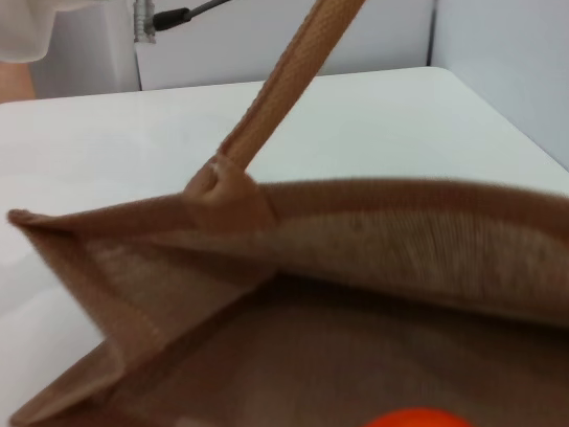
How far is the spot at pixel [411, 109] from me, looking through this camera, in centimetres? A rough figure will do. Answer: 73 cm
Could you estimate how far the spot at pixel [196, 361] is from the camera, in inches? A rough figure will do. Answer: 15 in
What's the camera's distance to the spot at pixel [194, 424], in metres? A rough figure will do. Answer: 0.35 m
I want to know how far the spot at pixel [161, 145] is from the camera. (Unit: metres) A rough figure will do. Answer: 0.66 m
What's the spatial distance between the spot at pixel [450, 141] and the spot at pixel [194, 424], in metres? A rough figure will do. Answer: 0.42 m
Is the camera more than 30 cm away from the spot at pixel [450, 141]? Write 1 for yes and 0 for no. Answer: 1
